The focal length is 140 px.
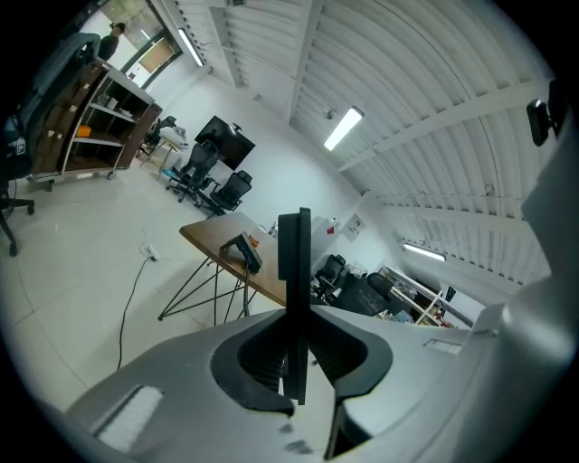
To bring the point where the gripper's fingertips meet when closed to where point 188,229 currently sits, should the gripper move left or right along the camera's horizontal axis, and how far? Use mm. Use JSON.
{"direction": "left", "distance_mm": 389}

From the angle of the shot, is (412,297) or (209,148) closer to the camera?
(209,148)

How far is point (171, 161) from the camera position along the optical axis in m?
2.169

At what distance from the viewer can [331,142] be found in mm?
1906

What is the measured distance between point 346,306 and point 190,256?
165.1cm

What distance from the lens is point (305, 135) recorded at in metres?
2.616

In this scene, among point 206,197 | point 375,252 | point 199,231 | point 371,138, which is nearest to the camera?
point 199,231

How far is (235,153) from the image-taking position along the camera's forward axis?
224.9cm

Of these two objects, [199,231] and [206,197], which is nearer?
[199,231]

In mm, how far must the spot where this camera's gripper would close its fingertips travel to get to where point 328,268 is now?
2918

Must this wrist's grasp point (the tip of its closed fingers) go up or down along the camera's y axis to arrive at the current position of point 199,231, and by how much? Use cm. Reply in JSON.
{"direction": "up", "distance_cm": 5.6}

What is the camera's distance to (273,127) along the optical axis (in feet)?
8.184

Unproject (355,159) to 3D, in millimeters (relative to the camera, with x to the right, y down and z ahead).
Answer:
(1198, -1345, 2192)

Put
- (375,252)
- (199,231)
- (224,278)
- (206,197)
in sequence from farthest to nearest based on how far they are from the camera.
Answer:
(375,252)
(206,197)
(224,278)
(199,231)

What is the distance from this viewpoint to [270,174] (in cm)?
267.1

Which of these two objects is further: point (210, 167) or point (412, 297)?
point (412, 297)

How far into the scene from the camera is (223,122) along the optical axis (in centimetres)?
202.2

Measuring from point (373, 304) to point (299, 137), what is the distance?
320.4 cm

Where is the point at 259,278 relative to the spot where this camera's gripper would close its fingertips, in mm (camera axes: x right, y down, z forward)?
(-142, 141, 451)

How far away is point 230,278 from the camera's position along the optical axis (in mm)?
1345

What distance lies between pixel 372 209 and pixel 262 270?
313.4 centimetres

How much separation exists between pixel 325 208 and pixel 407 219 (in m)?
1.882

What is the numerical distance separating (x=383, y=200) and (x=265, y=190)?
263.3 cm

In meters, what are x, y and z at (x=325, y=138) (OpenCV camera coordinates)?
(0.708, -1.927, 2.430)

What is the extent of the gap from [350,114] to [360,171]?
1551 mm

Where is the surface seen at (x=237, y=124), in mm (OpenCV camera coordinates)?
(-1139, -2333, 2370)

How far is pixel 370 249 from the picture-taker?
309.8 centimetres
